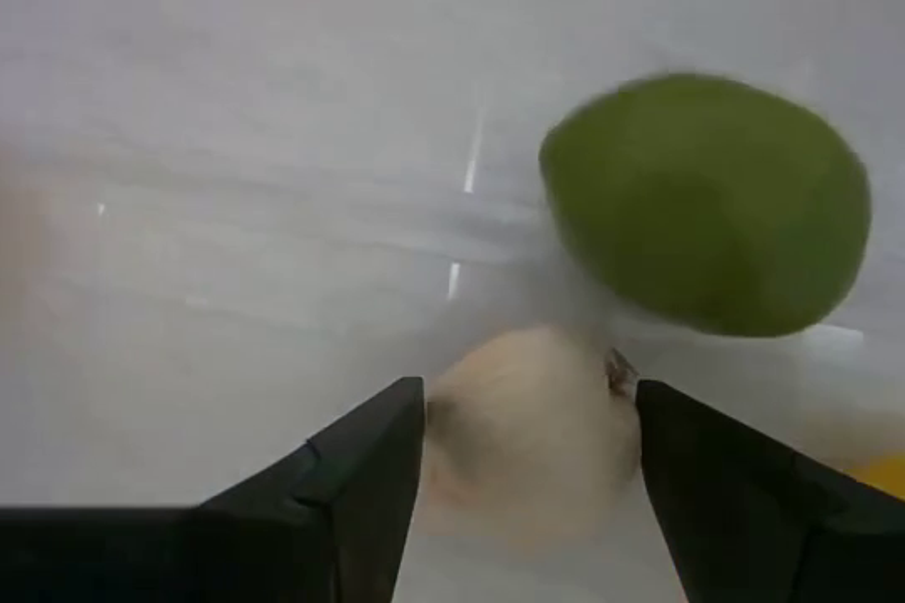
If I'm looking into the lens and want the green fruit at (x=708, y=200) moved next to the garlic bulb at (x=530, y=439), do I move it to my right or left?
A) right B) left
A)

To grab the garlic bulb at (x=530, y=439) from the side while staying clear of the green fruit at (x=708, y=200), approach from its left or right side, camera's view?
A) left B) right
A)

